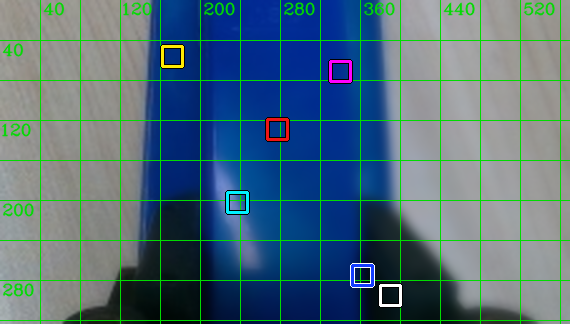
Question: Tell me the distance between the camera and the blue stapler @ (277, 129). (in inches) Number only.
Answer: 3.3

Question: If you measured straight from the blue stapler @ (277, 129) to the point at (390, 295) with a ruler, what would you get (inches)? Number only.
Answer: 1.1

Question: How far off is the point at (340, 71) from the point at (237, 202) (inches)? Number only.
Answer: 1.0

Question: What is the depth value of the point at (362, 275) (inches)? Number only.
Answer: 3.2

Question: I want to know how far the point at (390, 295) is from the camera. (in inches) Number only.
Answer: 2.9

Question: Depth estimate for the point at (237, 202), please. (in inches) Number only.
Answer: 3.2

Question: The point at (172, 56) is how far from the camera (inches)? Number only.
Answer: 4.1

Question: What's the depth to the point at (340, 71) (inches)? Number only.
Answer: 3.4

